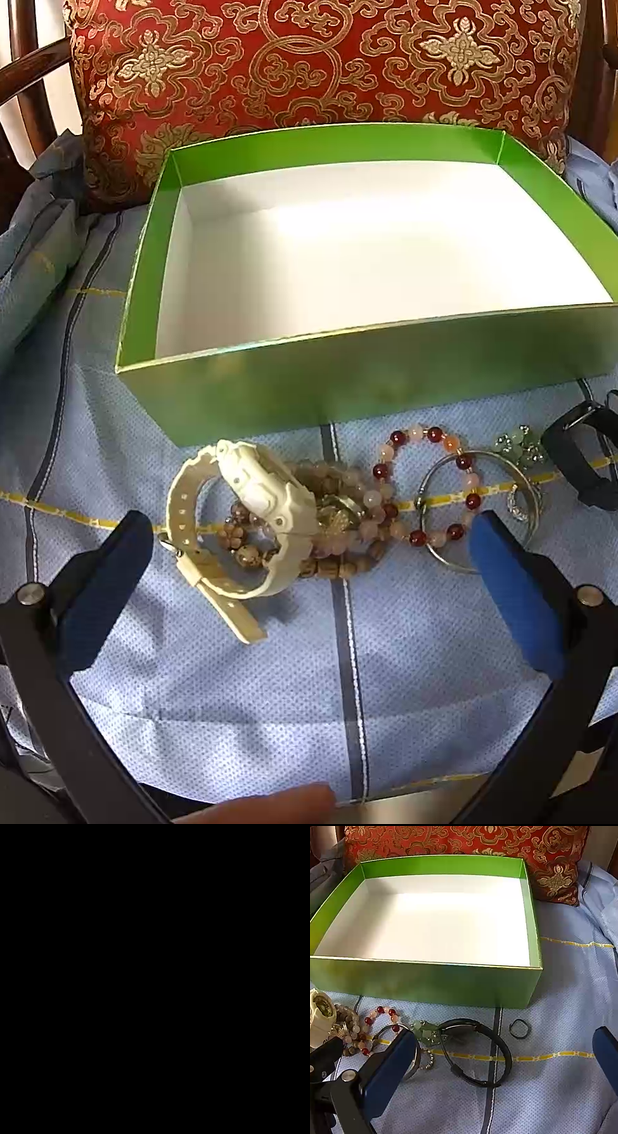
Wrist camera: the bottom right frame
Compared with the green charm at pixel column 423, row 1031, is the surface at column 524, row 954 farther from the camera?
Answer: yep
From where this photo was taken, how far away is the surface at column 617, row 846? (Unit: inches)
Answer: 11.1 in
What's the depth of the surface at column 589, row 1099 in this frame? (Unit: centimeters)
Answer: 13.8 cm
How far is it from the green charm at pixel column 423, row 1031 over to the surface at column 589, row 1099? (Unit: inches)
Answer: 6.2 in
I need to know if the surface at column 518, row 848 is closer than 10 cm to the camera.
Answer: nope
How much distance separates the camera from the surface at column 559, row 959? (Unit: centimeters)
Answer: 22.9 cm
